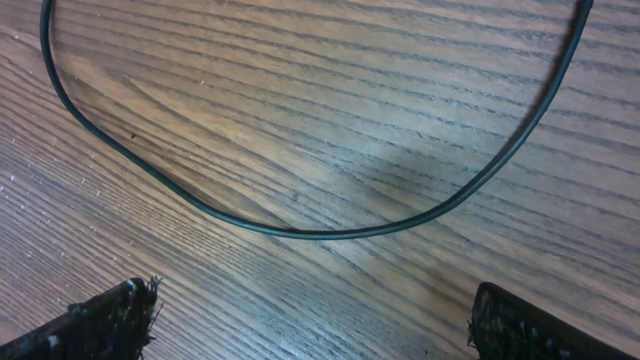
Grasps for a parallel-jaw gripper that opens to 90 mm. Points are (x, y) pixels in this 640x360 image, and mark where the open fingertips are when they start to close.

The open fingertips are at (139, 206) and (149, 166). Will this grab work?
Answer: No

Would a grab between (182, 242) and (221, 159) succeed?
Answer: Yes

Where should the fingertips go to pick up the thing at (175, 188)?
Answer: [[218, 238], [235, 189]]

